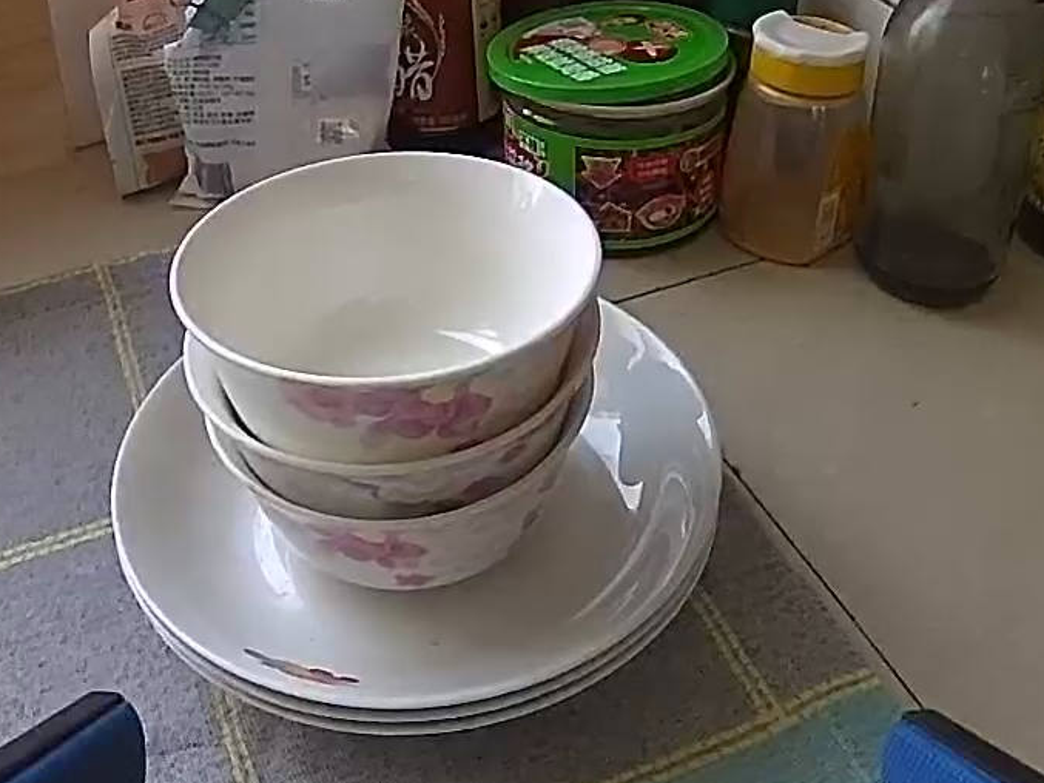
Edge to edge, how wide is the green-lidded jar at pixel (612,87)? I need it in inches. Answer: 3.6
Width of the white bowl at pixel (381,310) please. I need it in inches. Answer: 4.0
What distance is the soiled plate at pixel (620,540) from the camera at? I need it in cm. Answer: 33.4
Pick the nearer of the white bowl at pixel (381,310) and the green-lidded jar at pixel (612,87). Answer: white bowl
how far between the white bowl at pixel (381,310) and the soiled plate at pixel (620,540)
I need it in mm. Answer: 96
